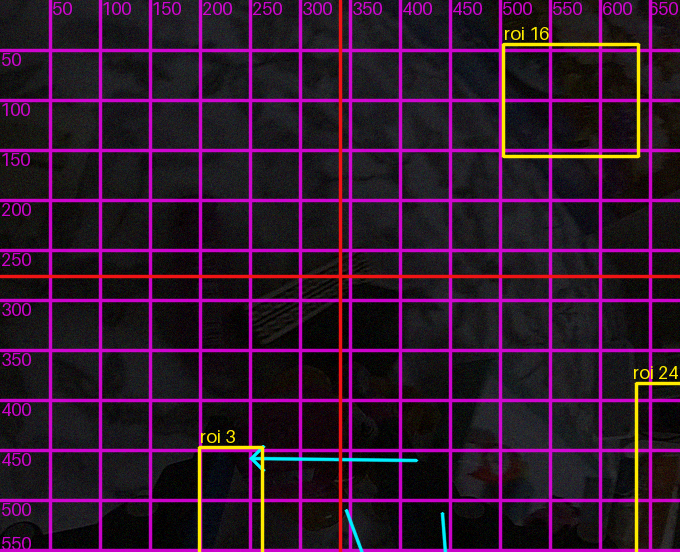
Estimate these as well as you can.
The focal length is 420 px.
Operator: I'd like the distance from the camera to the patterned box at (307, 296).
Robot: ~19.8 centimeters
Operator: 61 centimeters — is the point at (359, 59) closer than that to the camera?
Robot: yes
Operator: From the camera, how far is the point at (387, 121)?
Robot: ~29.1 centimeters
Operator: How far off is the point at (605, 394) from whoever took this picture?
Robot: ~42.3 centimeters
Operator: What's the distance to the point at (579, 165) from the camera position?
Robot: ~44.3 centimeters
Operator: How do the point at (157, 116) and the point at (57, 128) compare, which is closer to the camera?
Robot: the point at (57, 128)
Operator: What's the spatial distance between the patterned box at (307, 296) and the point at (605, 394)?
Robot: ~42.6 centimeters
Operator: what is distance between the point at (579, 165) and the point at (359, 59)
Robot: ~30.9 centimeters
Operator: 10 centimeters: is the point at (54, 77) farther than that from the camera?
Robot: yes
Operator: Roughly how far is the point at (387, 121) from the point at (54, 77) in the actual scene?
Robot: ~21.8 centimeters
